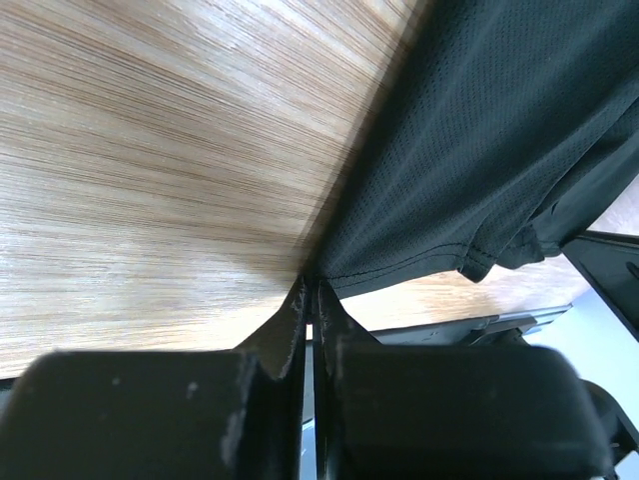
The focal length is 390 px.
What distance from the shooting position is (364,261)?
158 millimetres

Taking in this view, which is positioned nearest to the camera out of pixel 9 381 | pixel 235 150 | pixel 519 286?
pixel 235 150

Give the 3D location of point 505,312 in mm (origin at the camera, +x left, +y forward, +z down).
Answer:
(-198, 416, 75)

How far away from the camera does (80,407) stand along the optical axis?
31 mm

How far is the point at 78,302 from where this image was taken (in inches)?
4.01

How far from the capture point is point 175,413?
1.21 inches

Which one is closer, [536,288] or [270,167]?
[270,167]

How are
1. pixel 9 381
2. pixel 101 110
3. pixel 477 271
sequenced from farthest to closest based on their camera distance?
pixel 477 271, pixel 9 381, pixel 101 110

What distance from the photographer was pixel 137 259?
0.331 feet

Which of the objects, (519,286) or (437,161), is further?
(519,286)

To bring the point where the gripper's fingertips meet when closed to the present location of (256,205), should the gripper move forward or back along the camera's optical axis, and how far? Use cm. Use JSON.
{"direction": "back", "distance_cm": 4.2}

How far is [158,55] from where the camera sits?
0.223ft

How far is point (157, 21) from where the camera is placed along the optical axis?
64 millimetres

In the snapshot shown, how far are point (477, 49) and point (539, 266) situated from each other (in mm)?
284

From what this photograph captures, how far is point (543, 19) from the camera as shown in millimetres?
107

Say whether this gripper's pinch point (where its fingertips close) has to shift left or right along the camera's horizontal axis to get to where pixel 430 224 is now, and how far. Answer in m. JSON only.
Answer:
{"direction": "right", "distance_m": 0.049}

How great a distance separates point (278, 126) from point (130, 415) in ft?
0.242

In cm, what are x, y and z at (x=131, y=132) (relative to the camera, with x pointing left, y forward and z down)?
(3.7, 7.6, -2.1)

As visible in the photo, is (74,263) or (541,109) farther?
(541,109)

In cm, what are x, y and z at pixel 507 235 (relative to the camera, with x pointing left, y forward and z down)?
(-9.7, 20.3, -0.3)

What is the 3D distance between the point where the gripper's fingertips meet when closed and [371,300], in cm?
6.1

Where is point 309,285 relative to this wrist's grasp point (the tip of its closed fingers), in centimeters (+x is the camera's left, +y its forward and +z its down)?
(0.1, -0.5, -0.2)

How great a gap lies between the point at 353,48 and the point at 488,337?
1.240 feet

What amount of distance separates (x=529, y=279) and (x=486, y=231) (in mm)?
188

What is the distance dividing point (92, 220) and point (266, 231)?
0.047 m

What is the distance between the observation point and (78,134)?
71 mm

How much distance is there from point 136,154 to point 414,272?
0.471ft
